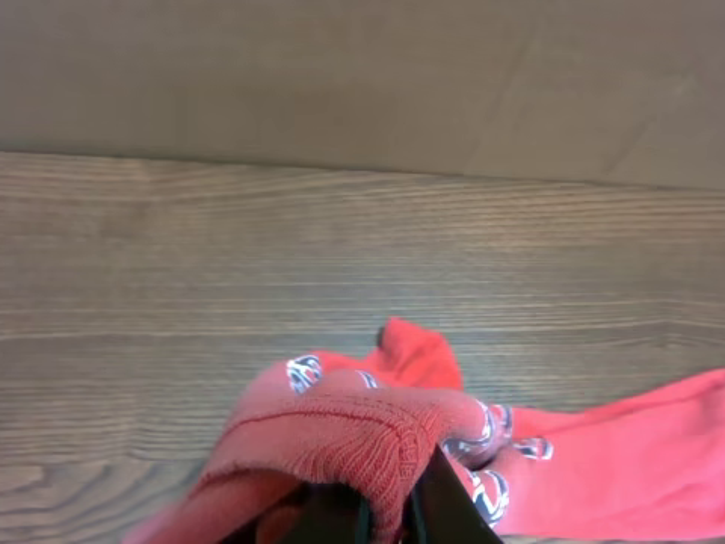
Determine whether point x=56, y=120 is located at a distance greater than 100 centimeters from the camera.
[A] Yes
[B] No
[B]

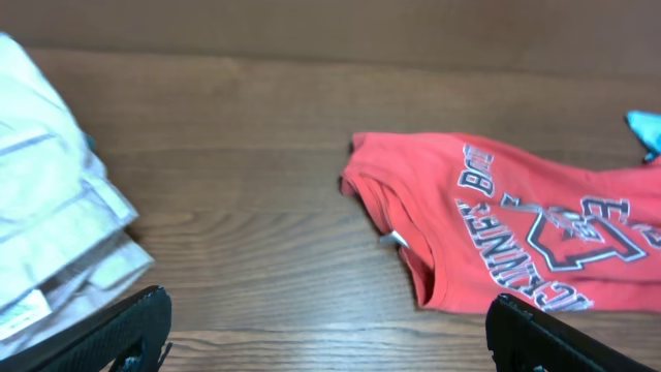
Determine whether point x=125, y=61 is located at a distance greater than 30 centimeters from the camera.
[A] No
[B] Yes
[B]

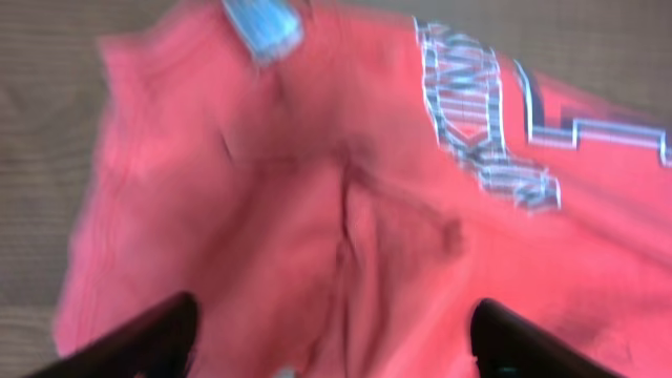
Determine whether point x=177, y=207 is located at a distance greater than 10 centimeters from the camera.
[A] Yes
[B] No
[A]

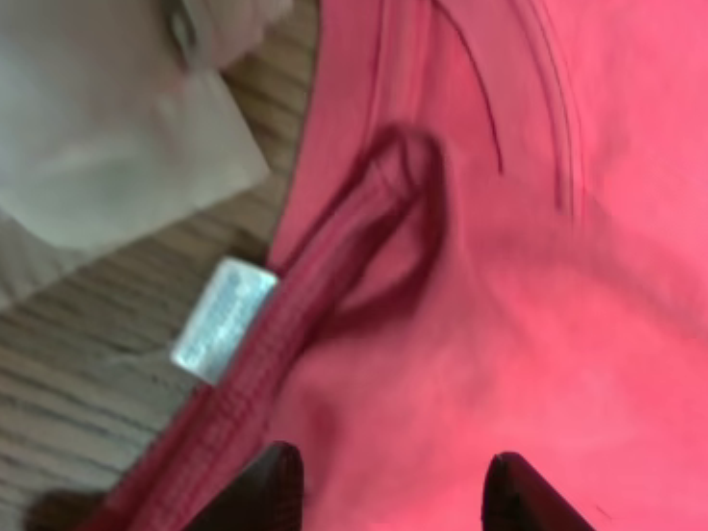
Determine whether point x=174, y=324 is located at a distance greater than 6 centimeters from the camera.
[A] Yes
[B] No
[A]

